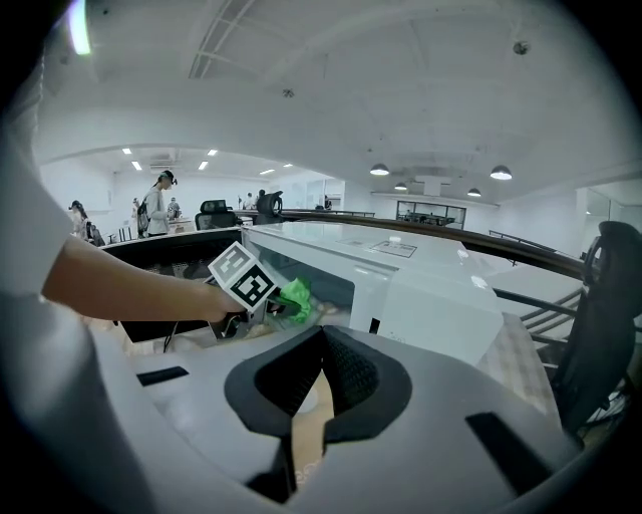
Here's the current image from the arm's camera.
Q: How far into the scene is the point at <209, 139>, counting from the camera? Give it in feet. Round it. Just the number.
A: 7
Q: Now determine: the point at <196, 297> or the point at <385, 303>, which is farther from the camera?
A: point at <196, 297>
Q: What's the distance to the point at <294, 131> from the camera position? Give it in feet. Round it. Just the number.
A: 9
